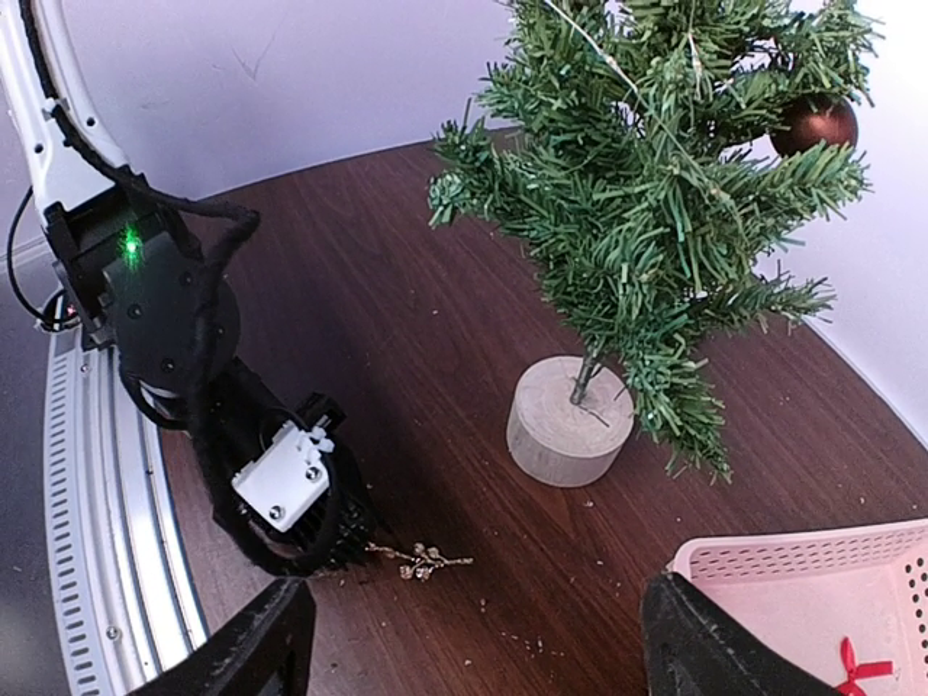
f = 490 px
Q: Counting pixel columns from the left edge, does the small red ornament near (x=817, y=119) sit in a lower-numbered column than the tree near (x=632, y=283)?
A: No
Q: Gripper's leading side when heading for the stump near (x=566, y=442), camera view: left or right?
A: Right
Q: Cropping away the upper part of the picture bit by bit, which of the tree near (x=632, y=283) or the small red ornament near (x=817, y=119) is the last to remain?
A: The tree
Q: Is it correct to say that the stump near (x=566, y=442) sits nearer to the camera than the tree near (x=632, y=283)?
A: No
